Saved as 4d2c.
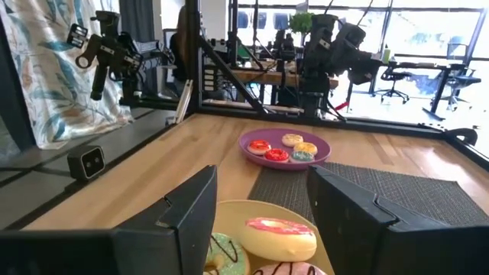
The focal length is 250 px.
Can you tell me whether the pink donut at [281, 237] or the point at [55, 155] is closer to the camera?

pink donut at [281, 237]

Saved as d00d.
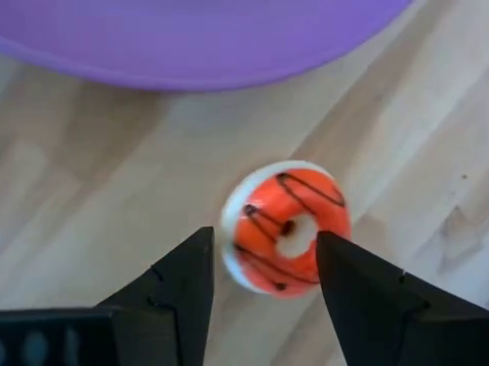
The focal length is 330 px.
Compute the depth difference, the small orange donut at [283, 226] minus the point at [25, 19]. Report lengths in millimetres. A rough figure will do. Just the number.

42

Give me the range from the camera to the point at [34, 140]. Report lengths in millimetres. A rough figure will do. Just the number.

96

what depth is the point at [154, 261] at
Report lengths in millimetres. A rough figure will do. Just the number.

121

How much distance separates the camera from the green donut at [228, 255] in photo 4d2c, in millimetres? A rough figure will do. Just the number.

248

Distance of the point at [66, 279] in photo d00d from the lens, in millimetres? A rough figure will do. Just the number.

110

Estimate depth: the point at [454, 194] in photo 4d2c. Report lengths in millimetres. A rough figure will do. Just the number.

414

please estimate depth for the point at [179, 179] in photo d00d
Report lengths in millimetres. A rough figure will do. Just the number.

116

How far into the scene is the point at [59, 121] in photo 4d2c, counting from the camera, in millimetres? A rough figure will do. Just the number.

2222

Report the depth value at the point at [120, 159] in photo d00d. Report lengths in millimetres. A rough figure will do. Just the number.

107

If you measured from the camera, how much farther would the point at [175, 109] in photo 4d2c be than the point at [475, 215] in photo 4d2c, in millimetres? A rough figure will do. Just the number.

437

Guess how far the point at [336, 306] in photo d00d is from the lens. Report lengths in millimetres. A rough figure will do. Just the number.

91

